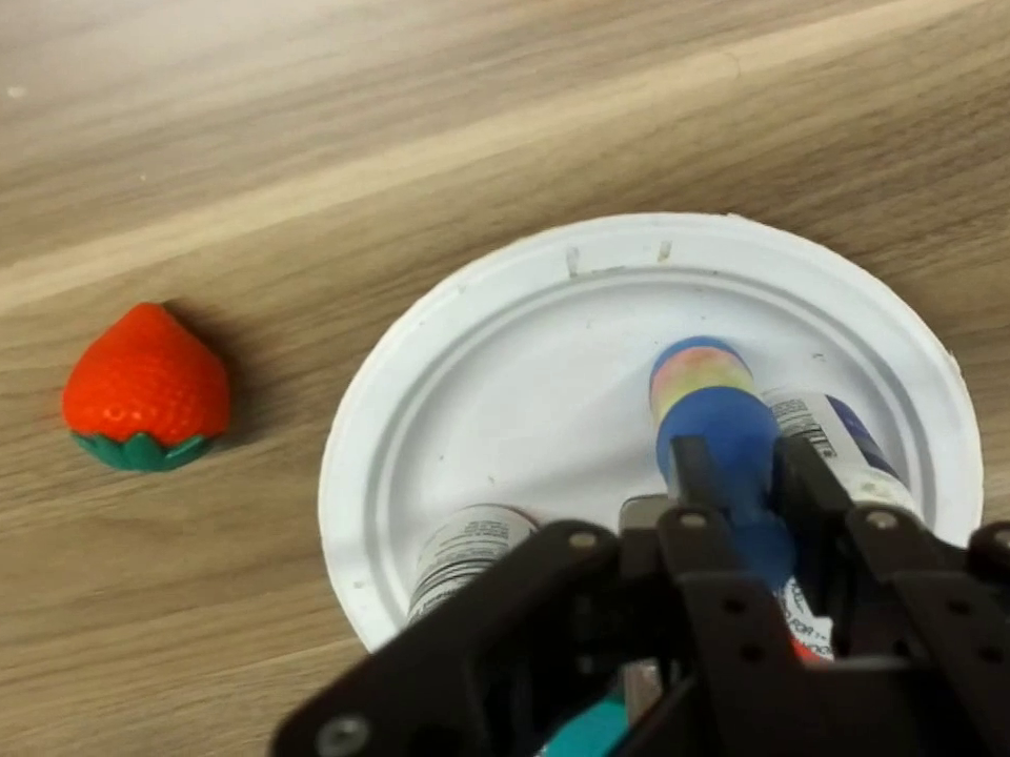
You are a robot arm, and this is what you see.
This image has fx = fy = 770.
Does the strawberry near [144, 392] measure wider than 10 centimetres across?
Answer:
No
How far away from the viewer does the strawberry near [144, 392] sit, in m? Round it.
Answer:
0.21 metres
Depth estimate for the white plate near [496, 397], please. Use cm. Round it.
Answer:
25 centimetres
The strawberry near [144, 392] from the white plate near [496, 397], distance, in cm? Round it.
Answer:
10 centimetres
